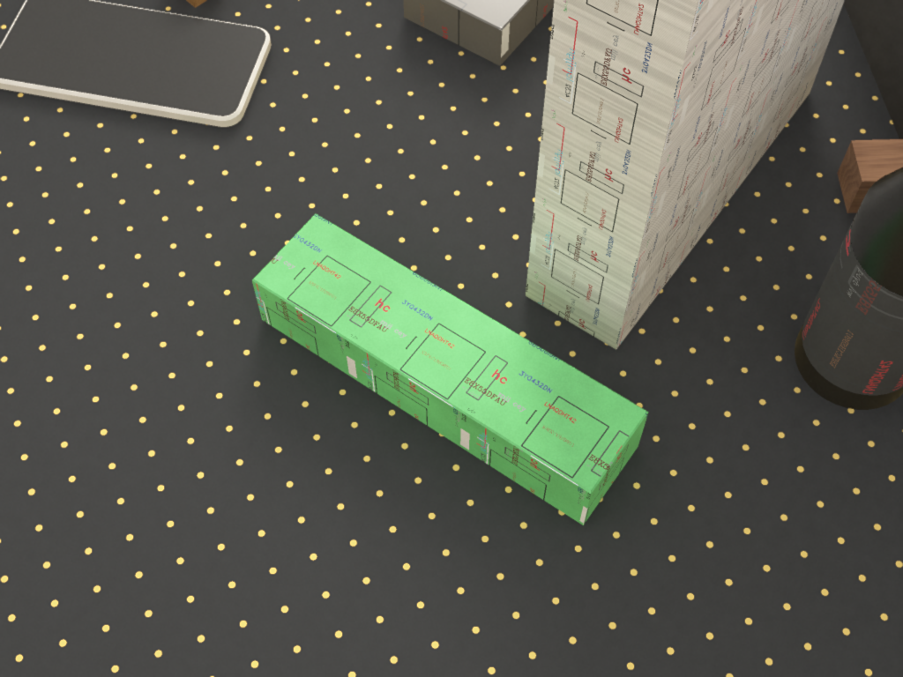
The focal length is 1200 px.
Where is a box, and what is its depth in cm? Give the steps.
Location: (451, 367)
Edge pixels: (279, 253), (619, 471)
Span in the image = √((619 − 279)² + (471 − 253)²) = 404 px
Physical span ≈ 19.0 cm
Distance from the camera = focal length × physical span ÷ span in the image = 1200 × 19.0 ÷ 404 = 56.4 cm
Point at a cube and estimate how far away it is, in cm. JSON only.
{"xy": [867, 167], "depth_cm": 61.4}
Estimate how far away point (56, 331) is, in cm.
59.6
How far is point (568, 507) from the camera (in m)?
0.538
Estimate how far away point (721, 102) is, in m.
0.501
